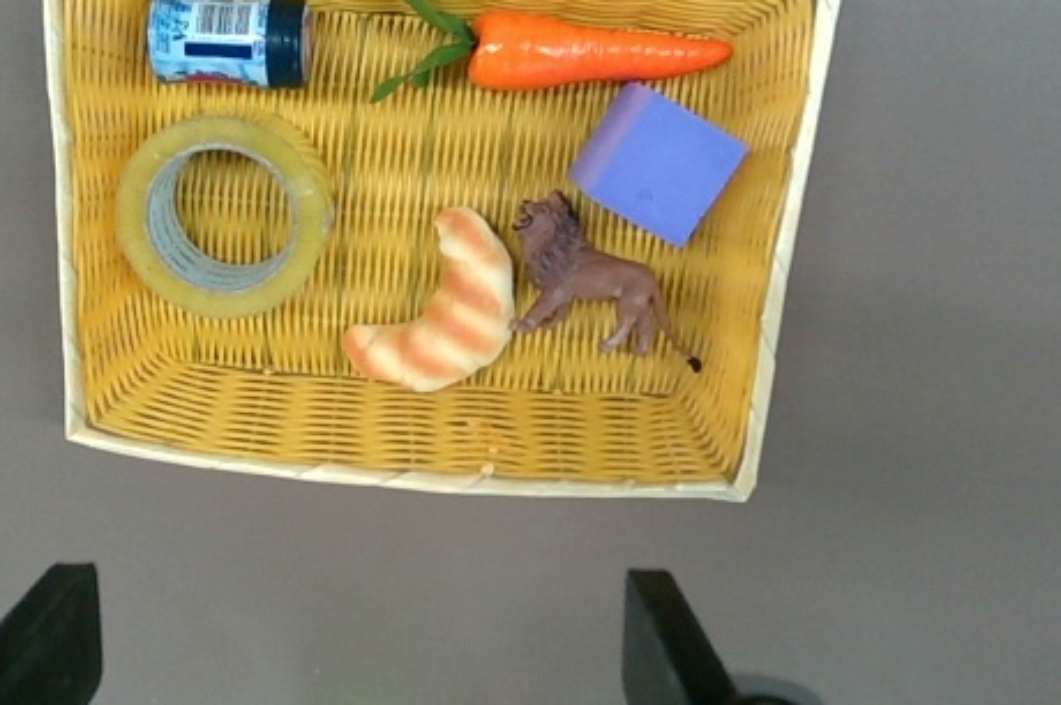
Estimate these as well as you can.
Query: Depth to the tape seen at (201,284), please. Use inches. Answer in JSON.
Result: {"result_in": 19.4}
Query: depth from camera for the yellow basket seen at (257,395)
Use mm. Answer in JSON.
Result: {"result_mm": 537}
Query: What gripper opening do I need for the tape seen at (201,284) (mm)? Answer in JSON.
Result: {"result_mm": 112}
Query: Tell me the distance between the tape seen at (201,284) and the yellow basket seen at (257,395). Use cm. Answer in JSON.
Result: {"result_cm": 8.3}
